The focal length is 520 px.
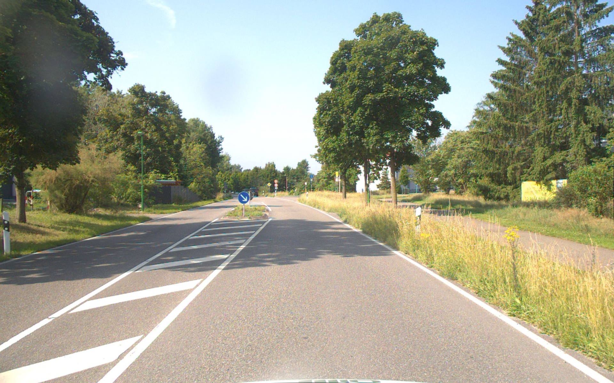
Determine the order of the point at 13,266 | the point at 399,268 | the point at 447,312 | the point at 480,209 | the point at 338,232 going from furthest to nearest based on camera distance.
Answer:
the point at 480,209 → the point at 338,232 → the point at 13,266 → the point at 399,268 → the point at 447,312

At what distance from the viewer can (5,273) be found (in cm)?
1038

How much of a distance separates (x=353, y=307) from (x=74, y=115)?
13382 mm

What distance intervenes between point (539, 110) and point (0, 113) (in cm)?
3294

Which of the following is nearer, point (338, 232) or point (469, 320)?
point (469, 320)

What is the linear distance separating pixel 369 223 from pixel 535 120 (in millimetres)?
23183

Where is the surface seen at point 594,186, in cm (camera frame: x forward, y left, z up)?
(2026, -1107, 6)

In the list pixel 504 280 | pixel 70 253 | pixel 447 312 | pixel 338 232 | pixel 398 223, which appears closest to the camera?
pixel 447 312

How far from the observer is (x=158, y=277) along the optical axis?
9.21 meters

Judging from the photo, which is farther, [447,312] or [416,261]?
[416,261]

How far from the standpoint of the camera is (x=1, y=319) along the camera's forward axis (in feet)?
20.7

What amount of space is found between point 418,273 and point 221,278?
12.1ft

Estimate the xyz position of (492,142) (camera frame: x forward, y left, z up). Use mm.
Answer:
(40496, -14168, 3447)

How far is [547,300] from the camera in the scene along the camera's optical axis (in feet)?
20.6

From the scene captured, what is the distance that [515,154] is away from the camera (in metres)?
38.9

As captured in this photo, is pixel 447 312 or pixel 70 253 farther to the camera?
pixel 70 253

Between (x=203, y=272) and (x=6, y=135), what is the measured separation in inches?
484

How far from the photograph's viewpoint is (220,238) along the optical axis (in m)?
16.5

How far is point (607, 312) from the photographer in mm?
5016

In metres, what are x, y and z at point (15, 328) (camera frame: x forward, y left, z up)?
(5.90, 3.39, -1.53)

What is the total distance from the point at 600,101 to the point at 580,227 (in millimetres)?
22695

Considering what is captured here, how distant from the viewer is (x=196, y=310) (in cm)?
671

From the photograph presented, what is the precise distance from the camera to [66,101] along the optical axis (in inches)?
657
